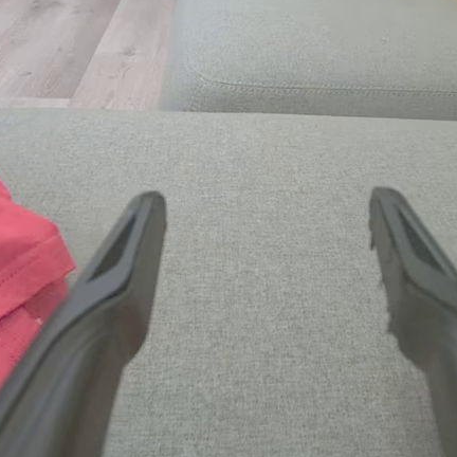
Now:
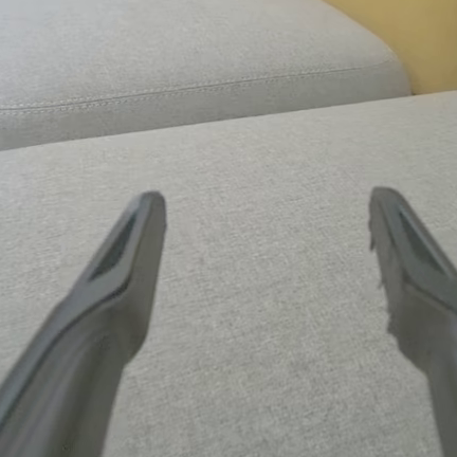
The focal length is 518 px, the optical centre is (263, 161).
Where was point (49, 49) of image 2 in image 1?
[264, 41]
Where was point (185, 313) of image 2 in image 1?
hidden
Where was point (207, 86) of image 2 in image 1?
[392, 90]
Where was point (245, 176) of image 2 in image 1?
[436, 160]
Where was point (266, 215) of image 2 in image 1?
[454, 189]
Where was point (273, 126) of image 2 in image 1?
out of view
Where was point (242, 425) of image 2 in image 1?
hidden
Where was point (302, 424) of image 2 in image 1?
out of view
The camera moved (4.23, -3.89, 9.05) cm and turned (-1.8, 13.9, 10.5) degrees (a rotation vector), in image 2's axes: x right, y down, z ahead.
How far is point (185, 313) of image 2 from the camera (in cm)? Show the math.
In image 1: hidden, so can't triangulate
Depth ≈ 23.1 cm
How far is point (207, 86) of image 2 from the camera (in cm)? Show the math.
In image 1: (392, 90)
Lens distortion: small
Without the rotation = (392, 90) rotated by (1.8, -13.9, -10.5) degrees = (249, 65)
Shift in x = 249 − 207 = 42 px
Pixels from centre = 249 − 263 = -14 px
Depth = (focal length × move right − pixels from centre × move ahead) ÷ shift = (518 × 4.23 − (-14) × 9.05) ÷ 42 = (2191.14 − (-126.7)) ÷ 42 = 2317.84 ÷ 42 = 55.2 cm
